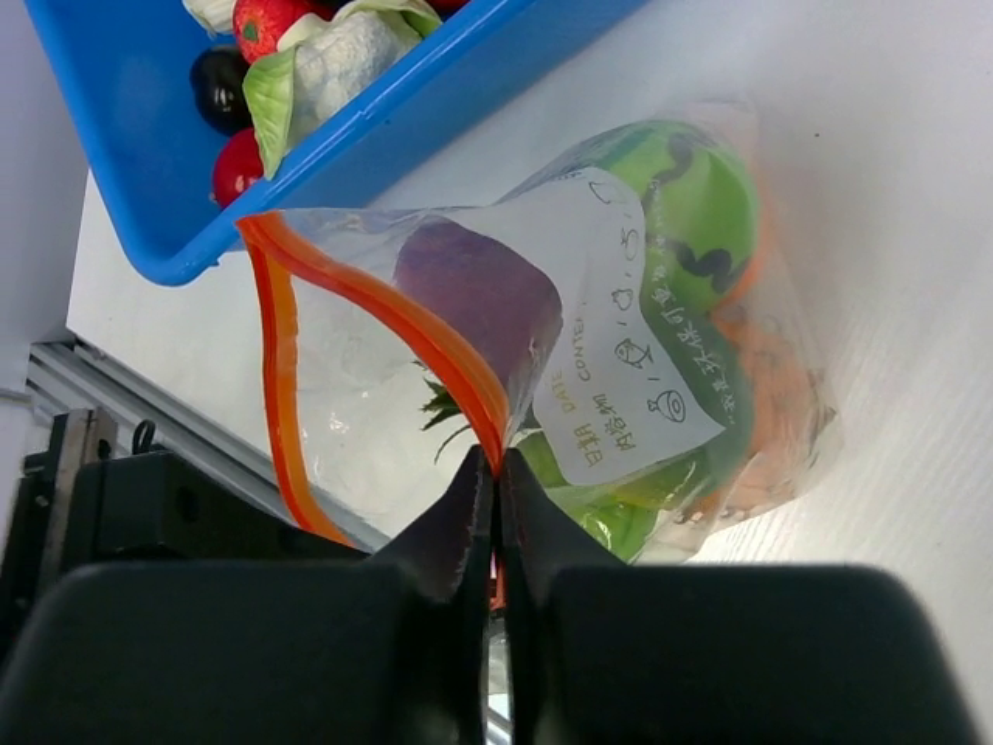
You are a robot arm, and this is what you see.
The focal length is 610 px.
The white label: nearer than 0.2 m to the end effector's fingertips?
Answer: Yes.
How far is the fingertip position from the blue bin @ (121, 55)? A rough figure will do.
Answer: Around 0.44 m, I'd say.
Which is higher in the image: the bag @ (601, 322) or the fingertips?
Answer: The bag @ (601, 322) is higher in the image.
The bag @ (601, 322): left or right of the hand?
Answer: Right.
